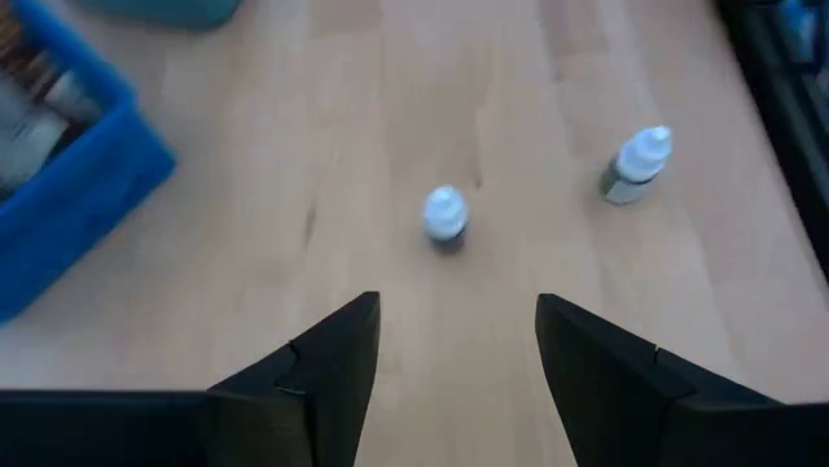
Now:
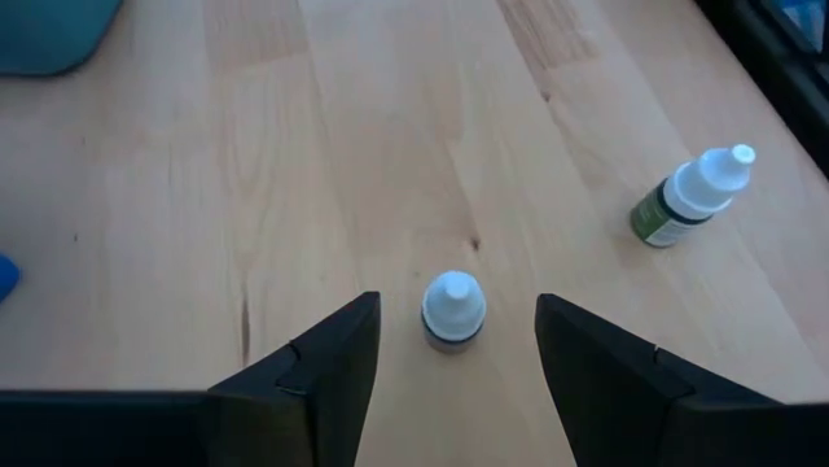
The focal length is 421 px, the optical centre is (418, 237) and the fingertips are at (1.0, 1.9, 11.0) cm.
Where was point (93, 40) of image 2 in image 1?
[234, 2]
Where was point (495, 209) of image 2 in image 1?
[498, 161]
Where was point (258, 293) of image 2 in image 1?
[321, 204]
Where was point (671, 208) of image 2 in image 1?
[619, 172]
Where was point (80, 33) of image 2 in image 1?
out of view
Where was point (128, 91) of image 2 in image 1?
[253, 45]
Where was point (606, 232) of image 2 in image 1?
[578, 189]
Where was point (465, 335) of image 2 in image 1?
[453, 234]
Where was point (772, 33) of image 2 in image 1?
[771, 43]
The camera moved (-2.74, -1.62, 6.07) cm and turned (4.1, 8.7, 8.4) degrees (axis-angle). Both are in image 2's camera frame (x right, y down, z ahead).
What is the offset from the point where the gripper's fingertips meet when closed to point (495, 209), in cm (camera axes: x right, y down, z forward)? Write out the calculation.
In image 1: (498, 161)
Lens distortion: small
Corrected for the turn = (498, 161) rotated by (-4.1, -8.7, -8.4) degrees = (423, 187)
Disparity in x = 423 - 495 = -72 px
Pixels from centre = 423 - 418 = 5 px
Depth = (focal length * move right - pixels from centre * move ahead) / disparity = (421 * (-2.74) - 5 * 6.07) / (-72) = (-1153.54 - 30.35) / (-72) = -1183.89 / (-72) = 16.4 cm
Right of the camera = (x - centre x) * depth / focal length = (495 - 418) * 16.4 / 421 = 3.0 cm
Down from the camera = (y - centre y) * depth / focal length = (209 - 237) * 16.4 / 421 = -1.1 cm
Offset = (right, down, depth) - fingertips = (3.0, -1.1, 16.4) - (1.0, 1.9, 11.0) = (2.0, -3.0, 5.4) cm
Would the fingertips close on that exact spot? no
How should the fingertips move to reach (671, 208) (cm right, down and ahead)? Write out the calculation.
In image 1: (619, 172)
Lens distortion: small
Corrected for the turn = (619, 172) rotated by (-4.1, -8.7, -8.4) degrees = (535, 183)
Disparity in x = 535 - 671 = -136 px
Pixels from centre = 535 - 418 = 117 px
Depth = (focal length * move right - pixels from centre * move ahead) / disparity = (421 * (-2.74) - 117 * 6.07) / (-136) = (-1153.54 - 710.19) / (-136) = -1863.73 / (-136) = 13.7 cm
Right of the camera = (x - centre x) * depth / focal length = (671 - 418) * 13.7 / 421 = 8.2 cm
Down from the camera = (y - centre y) * depth / focal length = (208 - 237) * 13.7 / 421 = -0.9 cm
Offset = (right, down, depth) - fingertips = (8.2, -0.9, 13.7) - (1.0, 1.9, 11.0) = (7.2, -2.8, 2.7) cm
Would the fingertips close on that exact spot? no
